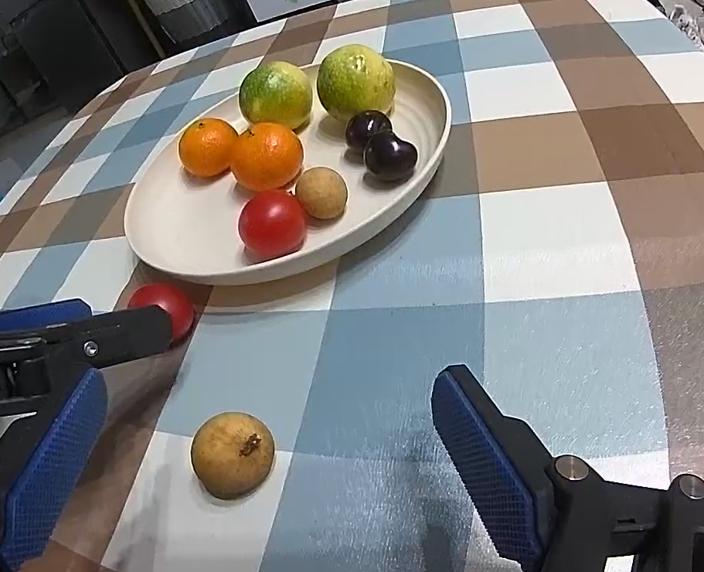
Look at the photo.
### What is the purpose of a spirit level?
A spirit level is used to check whether a surface is perfectly horizontal or vertical.

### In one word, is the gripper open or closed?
Open

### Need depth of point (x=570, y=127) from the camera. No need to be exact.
approx. 25 centimetres

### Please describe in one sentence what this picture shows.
A gripper with blue-padded fingers is positioned over a table with a checked cloth, on which there are a plate of assorted fruit and two loose round items.

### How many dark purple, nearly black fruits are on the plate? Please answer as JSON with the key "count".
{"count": 2}

